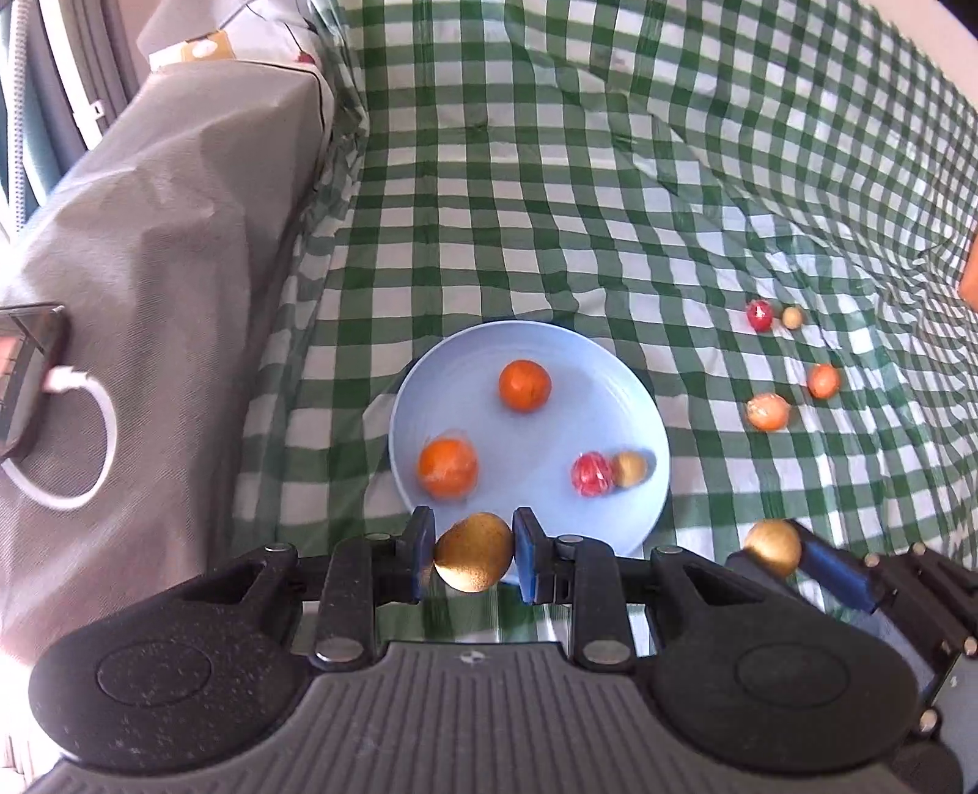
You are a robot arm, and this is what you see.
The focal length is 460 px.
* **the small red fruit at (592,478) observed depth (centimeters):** 29
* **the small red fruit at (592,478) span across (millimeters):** 28
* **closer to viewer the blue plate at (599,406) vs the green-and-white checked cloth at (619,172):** blue plate
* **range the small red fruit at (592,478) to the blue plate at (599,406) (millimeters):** 71
